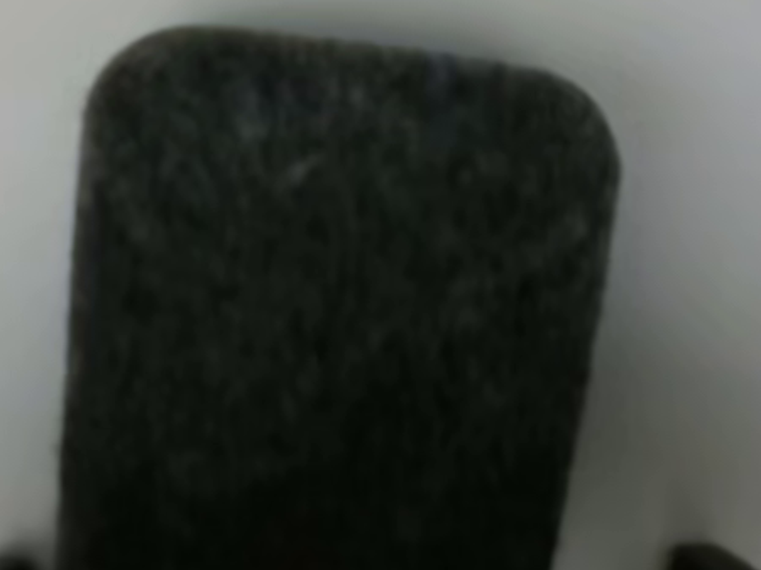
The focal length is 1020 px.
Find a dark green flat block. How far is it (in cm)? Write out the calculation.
Pixel: (335, 322)
Opposite edges: (68, 381), (579, 417)
Size in pixels = sqrt((579 - 68)^2 + (417 - 381)^2) = 512 px
Actual size ≈ 5.6 cm
Depth = focal length * actual size / size in pixels = 1020 * 5.6 / 512 = 11.2 cm
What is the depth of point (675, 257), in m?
0.126
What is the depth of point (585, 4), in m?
0.117
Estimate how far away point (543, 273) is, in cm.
10.7
